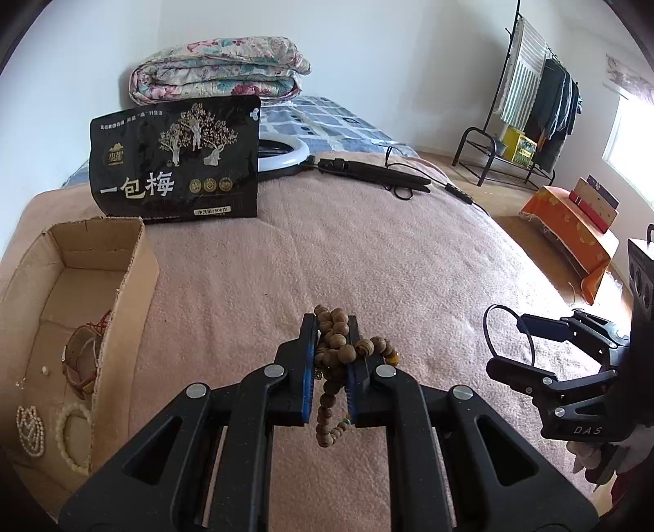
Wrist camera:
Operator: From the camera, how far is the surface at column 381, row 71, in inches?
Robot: 51.3 in from the camera.
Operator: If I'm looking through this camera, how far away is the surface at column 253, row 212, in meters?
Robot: Depth: 0.304 m.
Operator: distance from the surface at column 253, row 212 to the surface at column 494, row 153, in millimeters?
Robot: Around 1804 mm, point to point.
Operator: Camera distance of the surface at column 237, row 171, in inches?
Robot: I'd estimate 10.5 in.
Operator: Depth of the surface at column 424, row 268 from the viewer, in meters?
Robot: About 0.286 m from the camera.
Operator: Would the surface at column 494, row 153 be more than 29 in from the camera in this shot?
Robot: Yes
